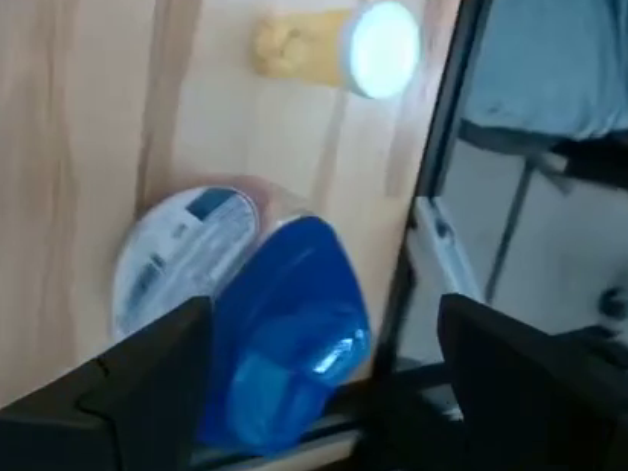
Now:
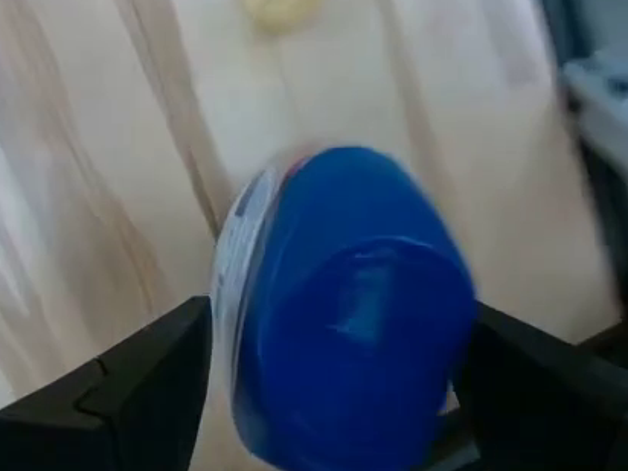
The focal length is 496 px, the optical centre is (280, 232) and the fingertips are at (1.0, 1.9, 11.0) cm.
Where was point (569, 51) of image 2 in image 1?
[425, 191]
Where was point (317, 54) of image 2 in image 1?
[284, 107]
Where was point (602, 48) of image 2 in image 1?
[440, 195]
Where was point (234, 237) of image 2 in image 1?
[189, 233]
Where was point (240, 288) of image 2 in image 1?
[204, 290]
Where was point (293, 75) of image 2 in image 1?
[259, 112]
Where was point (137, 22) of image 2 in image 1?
out of view
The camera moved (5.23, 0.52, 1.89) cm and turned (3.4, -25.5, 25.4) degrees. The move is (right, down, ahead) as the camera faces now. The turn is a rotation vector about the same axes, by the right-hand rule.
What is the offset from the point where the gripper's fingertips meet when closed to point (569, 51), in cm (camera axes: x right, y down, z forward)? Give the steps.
In image 1: (425, 191)
Lens distortion: small
With the camera's turn undone = (425, 191) rotated by (-3.4, 25.5, -25.4) degrees = (673, 83)
Shift in x = 673 - 569 = 104 px
Pixels from centre = 673 - 280 = 393 px
Depth = (focal length × move right - pixels from centre × move ahead) / shift = (496 × 5.23 - 393 × 1.89) / 104 = (2594.08 - 742.77) / 104 = 1851.31 / 104 = 17.8 cm
Right of the camera ≈ 10.5 cm
Down from the camera ≈ -6.6 cm
From the fingertips = (right, down, depth) - fingertips = (10.5, -6.6, 17.8) - (1.0, 1.9, 11.0) = (9.5, -8.5, 6.8) cm
Between the fingers? no
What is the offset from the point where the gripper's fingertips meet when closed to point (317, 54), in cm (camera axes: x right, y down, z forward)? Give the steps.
In image 1: (284, 107)
Lens distortion: small
With the camera's turn undone = (284, 107) rotated by (-3.4, 25.5, -25.4) degrees = (457, 89)
Shift in x = 457 - 317 = 140 px
Pixels from centre = 457 - 280 = 177 px
Depth = (focal length × move right - pixels from centre × move ahead) / shift = (496 × 5.23 - 177 × 1.89) / 140 = (2594.08 - 334.53) / 140 = 2259.55 / 140 = 16.1 cm
Right of the camera = (x - centre x) × depth / focal length = (317 - 280) × 16.1 / 496 = 1.2 cm
Down from the camera = (y - centre y) × depth / focal length = (54 - 232) × 16.1 / 496 = -5.8 cm
From the fingertips = (right, down, depth) - fingertips = (1.2, -5.8, 16.1) - (1.0, 1.9, 11.0) = (0.2, -7.7, 5.1) cm
Between the fingers? no
